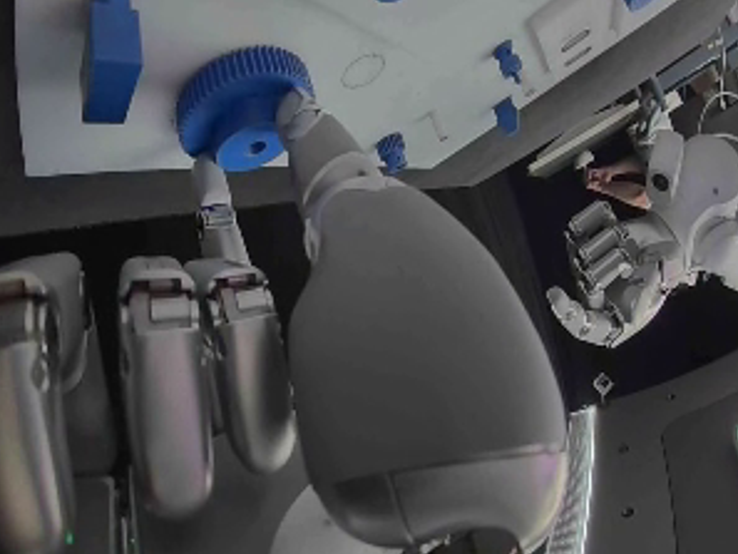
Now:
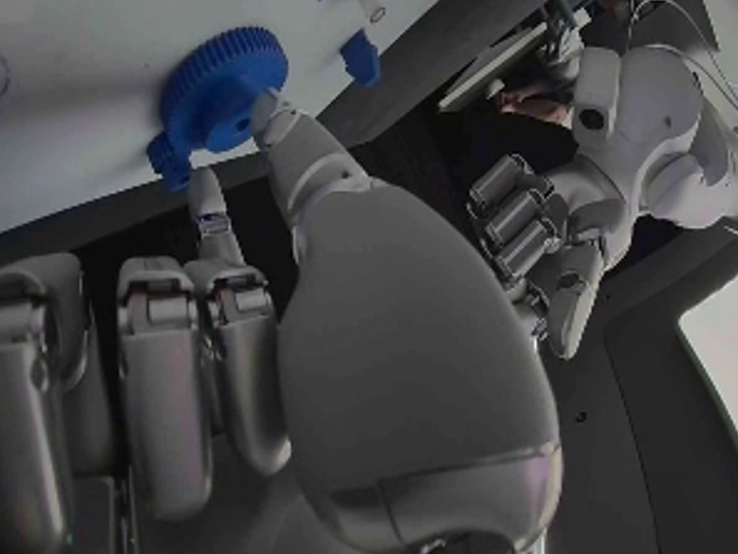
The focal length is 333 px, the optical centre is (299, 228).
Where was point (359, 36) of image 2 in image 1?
[510, 98]
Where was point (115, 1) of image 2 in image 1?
[437, 53]
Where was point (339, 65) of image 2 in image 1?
[489, 115]
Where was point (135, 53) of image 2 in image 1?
[422, 80]
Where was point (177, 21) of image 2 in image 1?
[446, 70]
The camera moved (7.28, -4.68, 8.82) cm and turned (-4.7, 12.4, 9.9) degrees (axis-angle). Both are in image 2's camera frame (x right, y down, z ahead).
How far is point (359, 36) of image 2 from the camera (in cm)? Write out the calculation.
In image 1: (510, 98)
Lens distortion: too large to triangulate
Depth by eye ≈ 18.7 cm
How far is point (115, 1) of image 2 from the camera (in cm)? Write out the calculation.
In image 1: (437, 53)
Lens distortion: too large to triangulate
Depth by eye ≈ 7.4 cm
